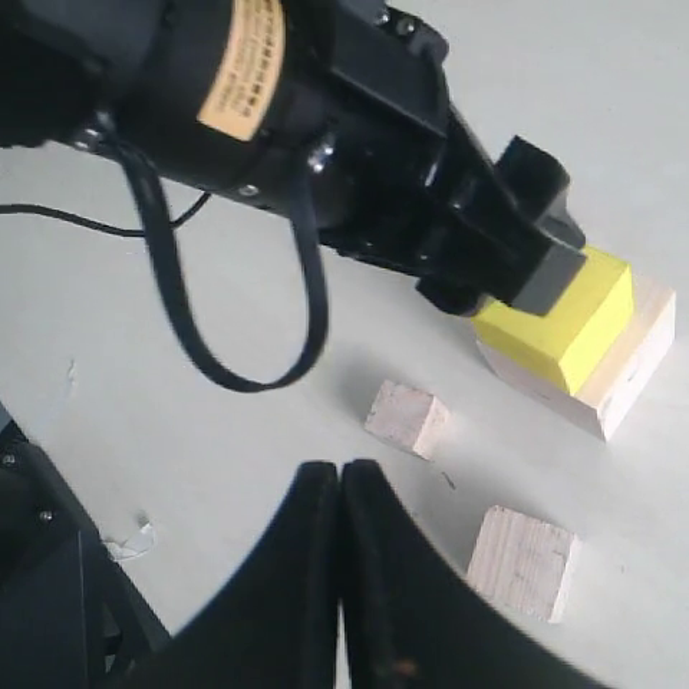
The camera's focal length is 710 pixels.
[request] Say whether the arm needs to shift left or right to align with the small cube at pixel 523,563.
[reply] Right
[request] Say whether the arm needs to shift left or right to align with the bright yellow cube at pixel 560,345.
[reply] Right
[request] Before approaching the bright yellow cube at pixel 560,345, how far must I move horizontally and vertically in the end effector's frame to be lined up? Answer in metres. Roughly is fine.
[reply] 0.11 m right, then 0.06 m down
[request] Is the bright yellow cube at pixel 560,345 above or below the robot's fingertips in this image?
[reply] Above
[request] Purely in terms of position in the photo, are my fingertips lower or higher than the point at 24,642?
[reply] Higher
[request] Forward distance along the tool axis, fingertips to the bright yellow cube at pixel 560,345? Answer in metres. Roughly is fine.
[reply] 0.22 m
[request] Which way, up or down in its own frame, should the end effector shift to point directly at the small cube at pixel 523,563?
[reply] Down
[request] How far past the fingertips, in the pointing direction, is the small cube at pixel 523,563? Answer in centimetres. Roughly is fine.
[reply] 22 cm
